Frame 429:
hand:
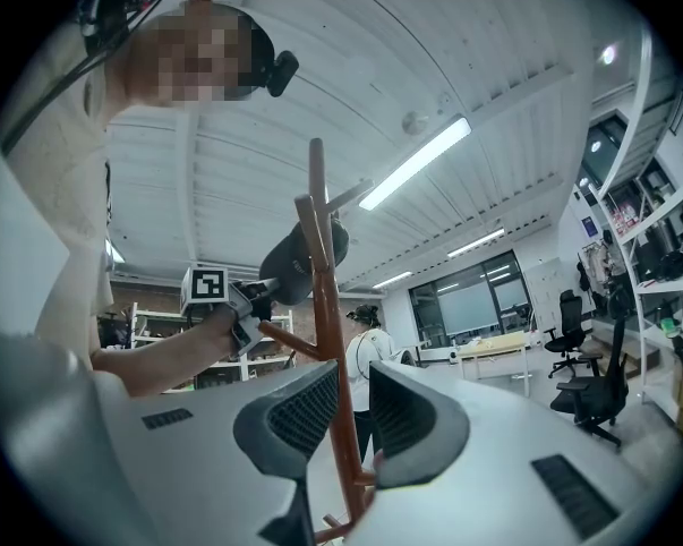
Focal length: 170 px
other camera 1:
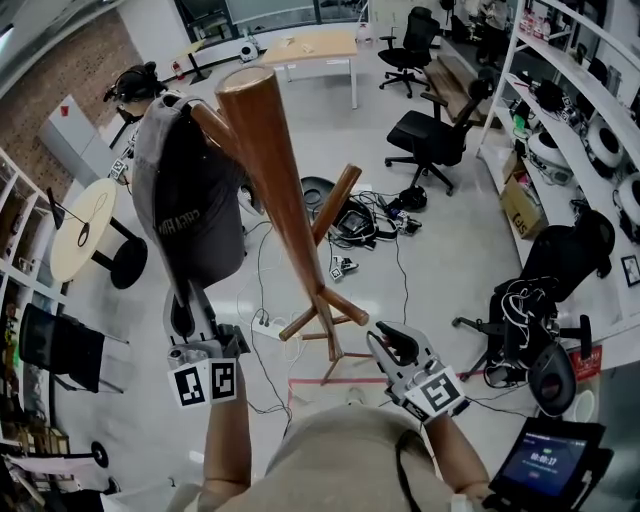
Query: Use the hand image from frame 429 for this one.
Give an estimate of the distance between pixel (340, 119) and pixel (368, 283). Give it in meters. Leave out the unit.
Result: 4.38
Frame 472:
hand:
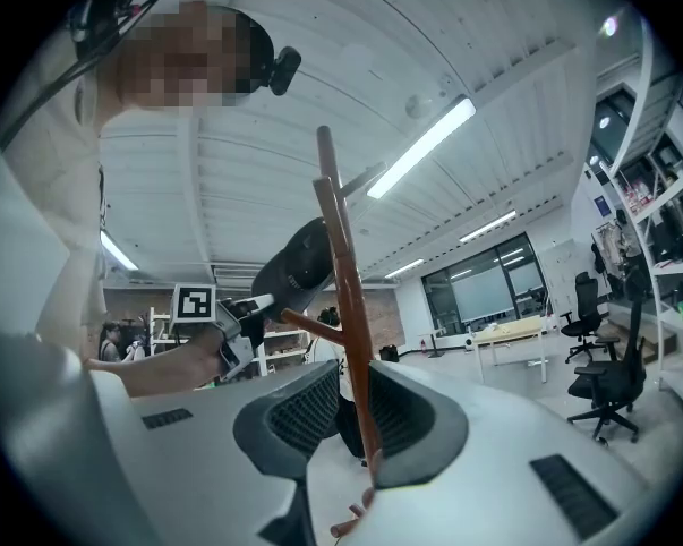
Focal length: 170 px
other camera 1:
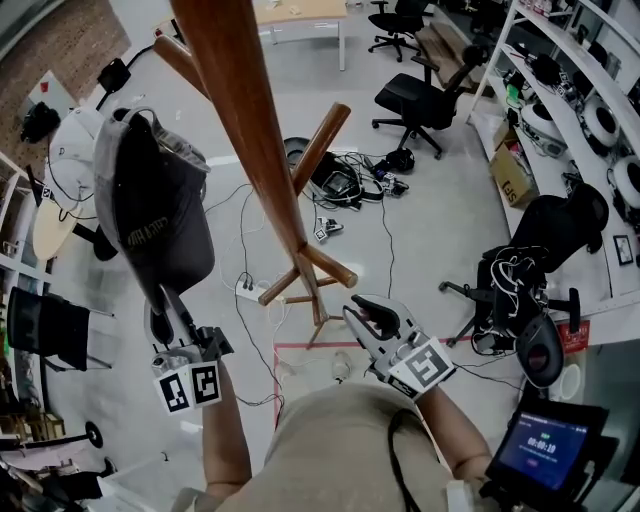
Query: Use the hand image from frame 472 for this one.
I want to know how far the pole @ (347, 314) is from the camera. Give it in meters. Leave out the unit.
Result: 0.20
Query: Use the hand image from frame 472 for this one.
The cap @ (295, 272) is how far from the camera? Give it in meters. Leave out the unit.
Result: 0.39
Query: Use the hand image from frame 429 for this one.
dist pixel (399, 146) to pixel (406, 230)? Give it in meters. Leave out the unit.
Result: 1.63
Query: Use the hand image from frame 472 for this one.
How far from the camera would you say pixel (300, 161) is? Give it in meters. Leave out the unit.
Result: 1.52
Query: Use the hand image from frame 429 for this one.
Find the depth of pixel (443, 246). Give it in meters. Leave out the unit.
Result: 3.46
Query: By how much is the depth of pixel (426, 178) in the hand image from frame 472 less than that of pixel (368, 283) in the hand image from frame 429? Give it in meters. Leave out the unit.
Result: 3.25
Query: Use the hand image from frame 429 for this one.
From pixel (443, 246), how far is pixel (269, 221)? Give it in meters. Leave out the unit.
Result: 3.52
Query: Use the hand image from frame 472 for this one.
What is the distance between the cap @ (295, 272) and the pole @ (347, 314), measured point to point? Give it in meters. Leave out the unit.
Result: 0.23
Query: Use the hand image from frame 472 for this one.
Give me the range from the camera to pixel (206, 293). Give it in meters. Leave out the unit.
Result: 0.24
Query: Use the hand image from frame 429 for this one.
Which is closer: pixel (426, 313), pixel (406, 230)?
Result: pixel (406, 230)
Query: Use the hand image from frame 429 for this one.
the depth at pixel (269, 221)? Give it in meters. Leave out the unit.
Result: 2.25
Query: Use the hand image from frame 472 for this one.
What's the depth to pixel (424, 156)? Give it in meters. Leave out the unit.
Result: 1.18
